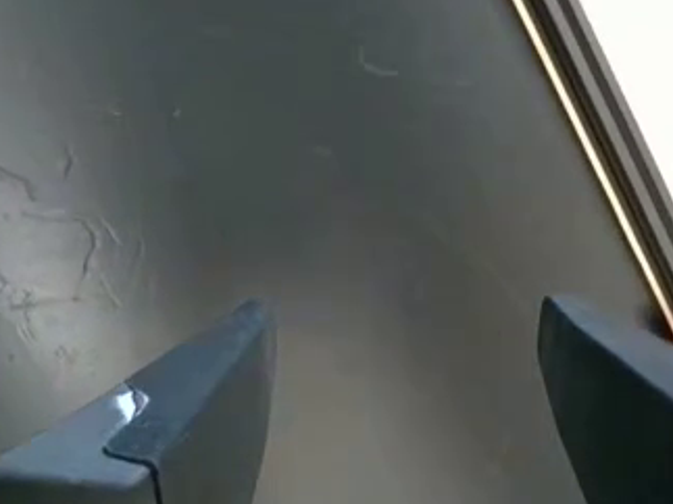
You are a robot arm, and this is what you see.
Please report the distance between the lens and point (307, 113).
about 0.341 m
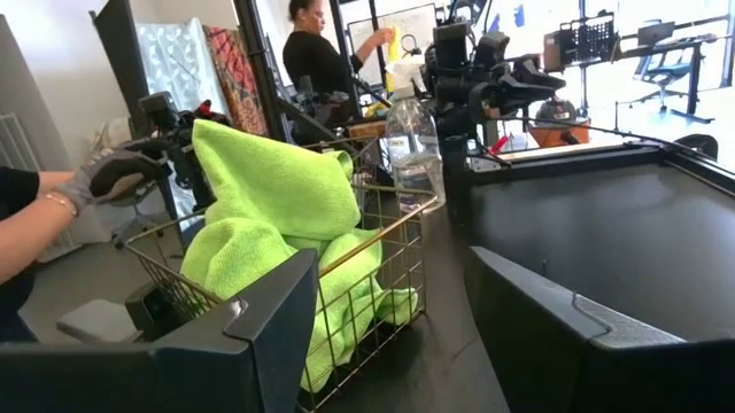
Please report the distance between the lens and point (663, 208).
about 0.497 m
